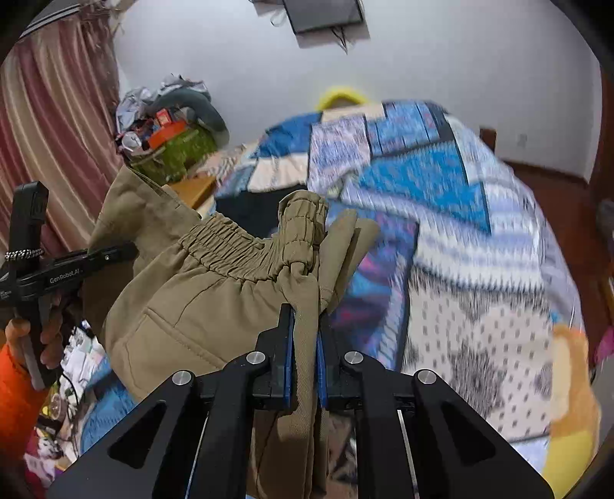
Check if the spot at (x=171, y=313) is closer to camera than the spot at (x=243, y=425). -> No.
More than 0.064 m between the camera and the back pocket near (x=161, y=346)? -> Yes.
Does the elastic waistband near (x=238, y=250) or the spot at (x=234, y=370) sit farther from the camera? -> The elastic waistband near (x=238, y=250).
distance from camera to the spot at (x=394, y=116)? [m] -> 0.540 m.
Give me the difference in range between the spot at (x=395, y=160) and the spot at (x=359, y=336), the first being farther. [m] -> 0.311 m.
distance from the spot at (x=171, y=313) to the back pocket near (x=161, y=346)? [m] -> 0.025 m.
